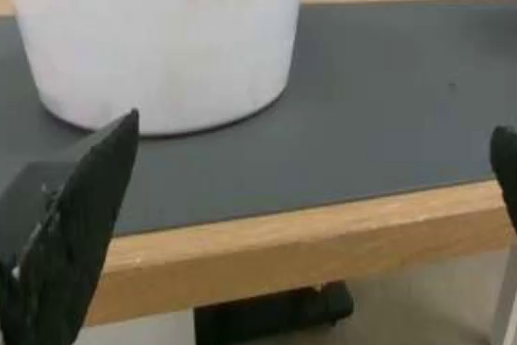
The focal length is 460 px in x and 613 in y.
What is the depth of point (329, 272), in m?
0.254
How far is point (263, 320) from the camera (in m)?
1.235
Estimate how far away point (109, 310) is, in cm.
21.8
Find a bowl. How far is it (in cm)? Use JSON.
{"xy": [151, 22], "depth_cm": 26.6}
